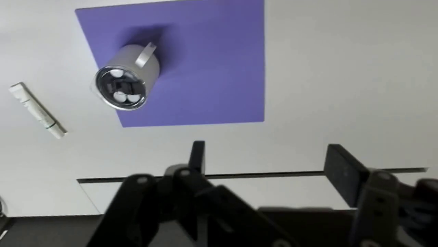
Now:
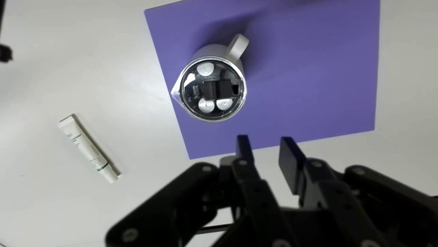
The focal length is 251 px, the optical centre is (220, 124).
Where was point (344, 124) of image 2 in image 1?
[240, 115]
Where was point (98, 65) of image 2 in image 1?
[40, 47]
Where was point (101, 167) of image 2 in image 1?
[49, 126]
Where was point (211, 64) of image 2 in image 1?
[121, 70]
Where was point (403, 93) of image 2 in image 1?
[283, 98]
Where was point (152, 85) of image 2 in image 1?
[87, 68]
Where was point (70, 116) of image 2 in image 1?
[19, 83]
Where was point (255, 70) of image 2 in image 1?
[169, 68]
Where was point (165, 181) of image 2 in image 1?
[104, 141]
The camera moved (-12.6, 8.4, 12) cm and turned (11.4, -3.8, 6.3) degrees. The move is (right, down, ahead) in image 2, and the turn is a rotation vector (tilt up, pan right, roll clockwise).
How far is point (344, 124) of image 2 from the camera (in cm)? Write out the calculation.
Same point in image 1: (240, 115)
Lens distortion: small
With the camera's turn undone = (240, 115) rotated by (-11.4, 3.8, -6.3) degrees = (259, 162)
Disparity in x = 259 - 344 = -85 px
Pixels from centre = 259 - 220 = 39 px
Depth = (focal length * move right - pixels from centre * move ahead) / disparity = (251 * (-12.6) - 39 * 12) / (-85) = (-3162.6 - 468) / (-85) = -3630.6 / (-85) = 42.7 cm
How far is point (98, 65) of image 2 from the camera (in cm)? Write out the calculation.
Same point in image 1: (40, 47)
Lens distortion: small
With the camera's turn undone = (40, 47) rotated by (-11.4, 3.8, -6.3) degrees = (65, 119)
Disparity in y = 119 - 65 = 54 px
Pixels from centre = 119 - 124 = -5 px
Depth = (focal length * move down - pixels from centre * move ahead) / disparity = (251 * 8.4 - (-5) * 12) / 54 = (2108.4 - (-60)) / 54 = 2168.4 / 54 = 40.2 cm
